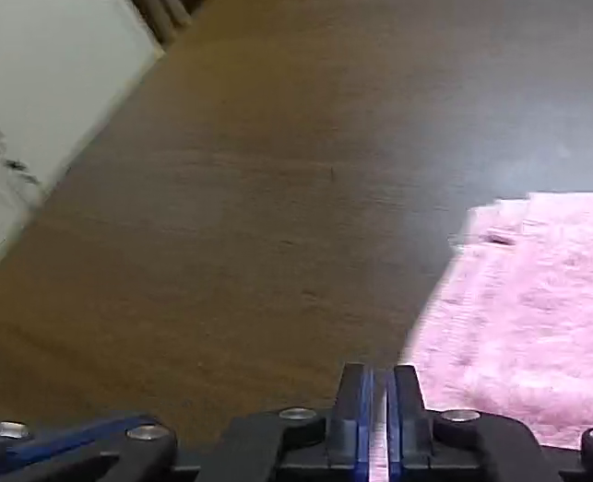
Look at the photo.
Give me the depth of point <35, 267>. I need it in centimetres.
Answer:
Roughly 33.8 centimetres from the viewpoint.
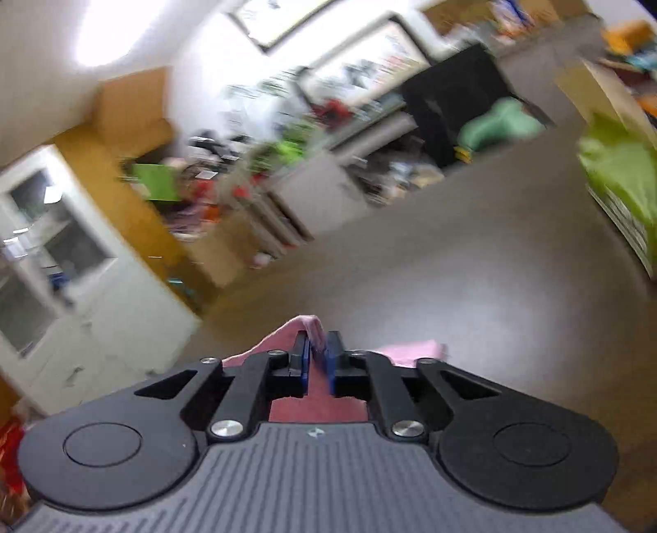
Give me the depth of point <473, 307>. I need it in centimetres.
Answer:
Roughly 23.4 centimetres from the viewpoint.
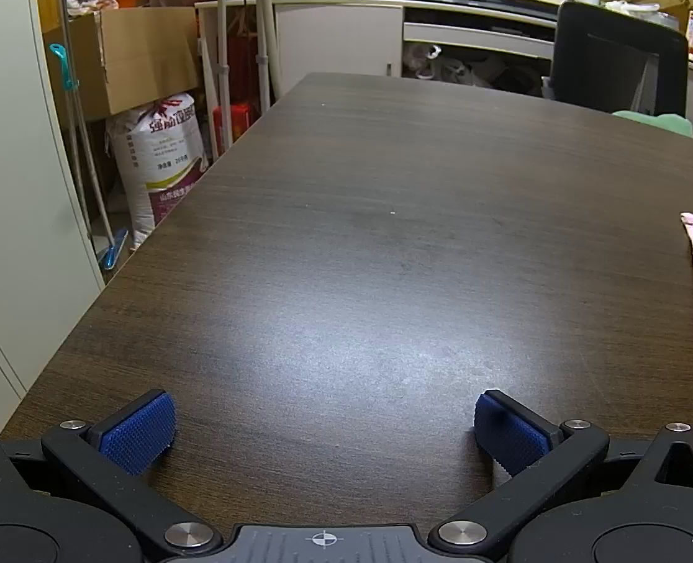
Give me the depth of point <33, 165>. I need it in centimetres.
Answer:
Roughly 81.5 centimetres from the viewpoint.
